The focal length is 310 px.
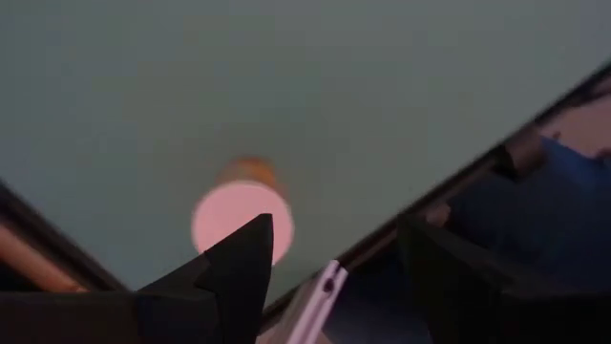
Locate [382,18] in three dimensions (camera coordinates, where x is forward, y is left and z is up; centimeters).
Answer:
(19.2, -4.6, 9.8)

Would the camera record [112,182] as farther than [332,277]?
No

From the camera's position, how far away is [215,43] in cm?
18.3

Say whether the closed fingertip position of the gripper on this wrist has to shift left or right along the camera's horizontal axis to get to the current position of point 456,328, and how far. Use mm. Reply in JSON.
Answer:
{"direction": "right", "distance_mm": 25}

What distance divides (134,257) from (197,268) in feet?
0.611

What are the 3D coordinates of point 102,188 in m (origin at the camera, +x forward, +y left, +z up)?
(0.201, 0.135, -0.009)

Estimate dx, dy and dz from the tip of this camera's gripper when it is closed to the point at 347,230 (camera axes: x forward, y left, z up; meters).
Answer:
(0.129, -0.020, -0.024)

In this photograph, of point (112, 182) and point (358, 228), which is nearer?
point (112, 182)

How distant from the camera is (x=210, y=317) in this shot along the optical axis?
5.7 cm

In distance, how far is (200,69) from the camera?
187mm

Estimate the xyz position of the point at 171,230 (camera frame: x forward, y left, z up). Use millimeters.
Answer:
(217, 97, -39)

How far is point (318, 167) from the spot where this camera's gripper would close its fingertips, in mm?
112

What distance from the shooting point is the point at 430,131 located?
22.1 cm

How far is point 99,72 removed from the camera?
179mm

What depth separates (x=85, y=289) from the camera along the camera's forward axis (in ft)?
0.687

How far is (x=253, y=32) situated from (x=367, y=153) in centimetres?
10.8

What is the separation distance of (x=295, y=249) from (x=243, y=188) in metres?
0.100

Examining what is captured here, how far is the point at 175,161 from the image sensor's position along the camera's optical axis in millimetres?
202

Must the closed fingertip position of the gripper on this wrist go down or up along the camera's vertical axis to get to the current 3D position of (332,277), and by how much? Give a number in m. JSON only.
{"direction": "down", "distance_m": 0.058}

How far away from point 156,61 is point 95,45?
0.033 metres

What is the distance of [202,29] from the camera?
18.0 centimetres

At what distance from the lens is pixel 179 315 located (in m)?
0.046

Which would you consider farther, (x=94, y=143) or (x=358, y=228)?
(x=358, y=228)

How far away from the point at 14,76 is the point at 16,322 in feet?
0.669

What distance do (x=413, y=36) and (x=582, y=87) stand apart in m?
0.140
